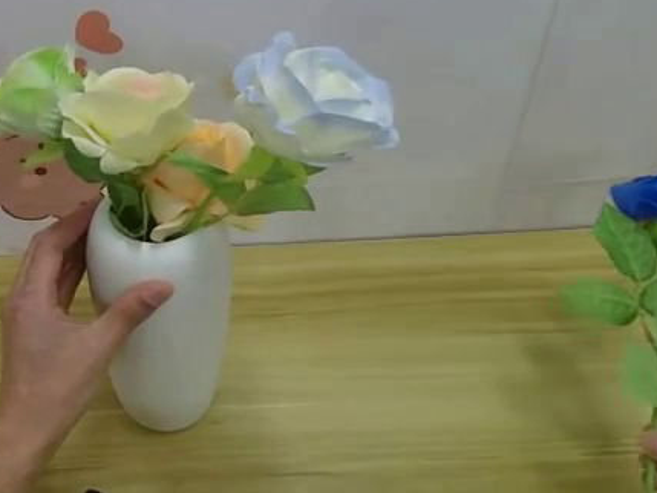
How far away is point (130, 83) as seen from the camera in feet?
1.20

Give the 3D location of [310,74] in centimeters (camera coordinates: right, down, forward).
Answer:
(-0.6, -8.6, 32.8)

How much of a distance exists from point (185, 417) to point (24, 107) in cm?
31.0

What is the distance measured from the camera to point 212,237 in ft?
1.42

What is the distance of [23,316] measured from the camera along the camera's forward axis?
0.39m

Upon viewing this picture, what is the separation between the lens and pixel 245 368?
641 mm

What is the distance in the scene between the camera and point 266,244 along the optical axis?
29.37 inches

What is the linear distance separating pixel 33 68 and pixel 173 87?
81mm

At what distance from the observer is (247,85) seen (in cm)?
32.7

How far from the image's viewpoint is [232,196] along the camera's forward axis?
399 mm

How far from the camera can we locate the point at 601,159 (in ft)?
2.49

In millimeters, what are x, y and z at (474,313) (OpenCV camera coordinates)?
(125, 64, 727)

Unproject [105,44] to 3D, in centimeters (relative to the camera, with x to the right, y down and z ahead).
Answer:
(-16.3, -17.1, 51.4)

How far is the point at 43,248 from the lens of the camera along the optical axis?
40.5cm
